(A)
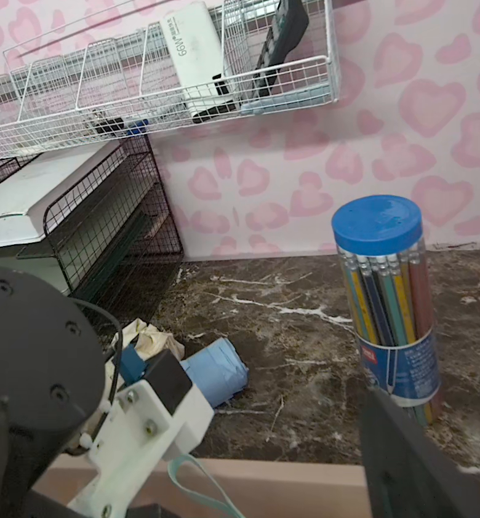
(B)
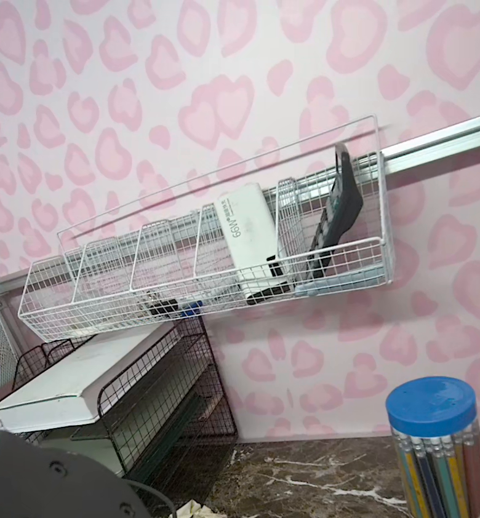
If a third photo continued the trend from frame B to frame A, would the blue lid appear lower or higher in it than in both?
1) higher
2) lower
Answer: 1) higher
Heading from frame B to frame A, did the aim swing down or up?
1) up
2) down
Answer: 2) down
